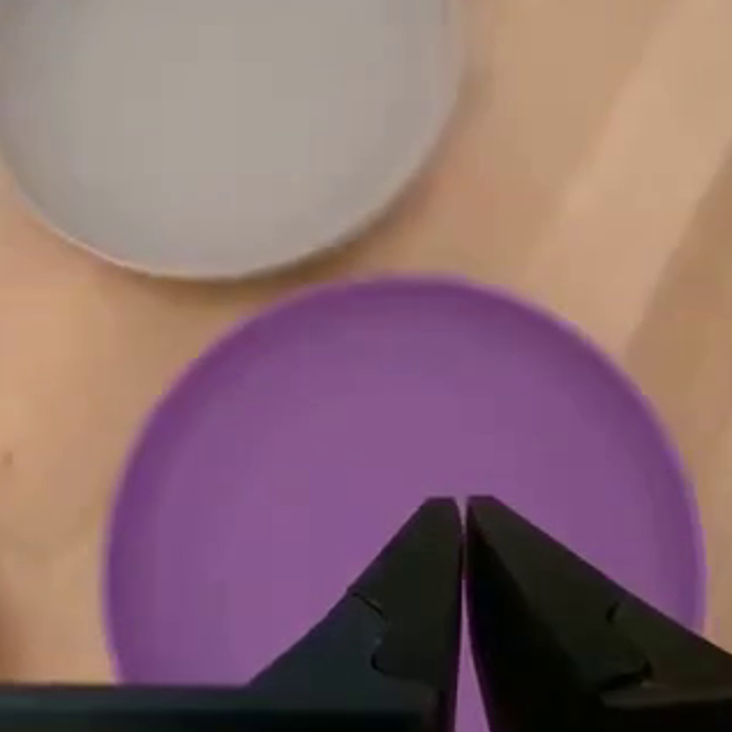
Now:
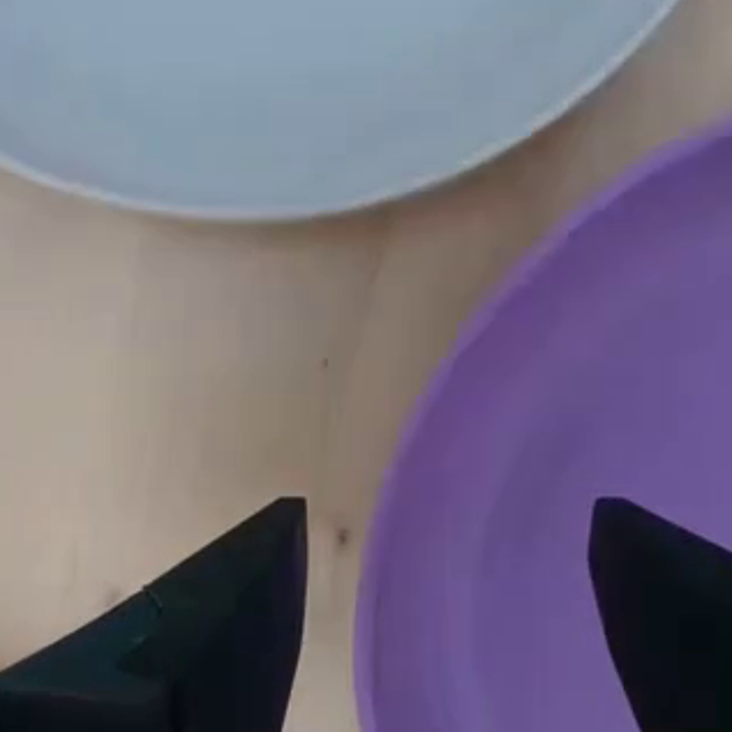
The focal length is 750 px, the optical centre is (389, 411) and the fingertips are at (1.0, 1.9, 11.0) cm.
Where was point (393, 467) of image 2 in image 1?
[144, 430]
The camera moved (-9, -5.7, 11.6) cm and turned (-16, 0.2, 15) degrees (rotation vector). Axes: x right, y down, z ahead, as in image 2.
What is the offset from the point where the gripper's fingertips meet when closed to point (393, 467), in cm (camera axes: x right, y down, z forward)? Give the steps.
Same point in image 1: (144, 430)
Lens distortion: small
Without the rotation = (144, 430) rotated by (16, -0.2, -15) degrees = (122, 285)
Disparity in x = 122 − 393 = -271 px
Pixels from centre = 122 − 389 = -267 px
Depth = (focal length × move right − pixels from centre × move ahead) / disparity = (750 × (-9) − (-267) × 11.6) / (-271) = (-6750 − (-3097.2)) / (-271) = -3652.8 / (-271) = 13.5 cm
Right of the camera = (x − centre x) × depth / focal length = (393 − 389) × 13.5 / 750 = 0.1 cm
Down from the camera = (y − centre y) × depth / focal length = (467 − 411) × 13.5 / 750 = 1.0 cm
Offset = (right, down, depth) − fingertips = (0.1, 1.0, 13.5) − (1.0, 1.9, 11.0) = (-0.9, -0.9, 2.5) cm
Between the fingers? no
